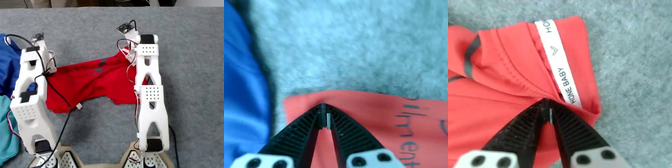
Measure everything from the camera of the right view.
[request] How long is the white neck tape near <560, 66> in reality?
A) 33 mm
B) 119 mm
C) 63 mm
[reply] C
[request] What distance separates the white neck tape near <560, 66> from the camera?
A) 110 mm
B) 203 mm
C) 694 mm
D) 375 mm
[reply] A
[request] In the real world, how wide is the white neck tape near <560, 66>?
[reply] 12 mm
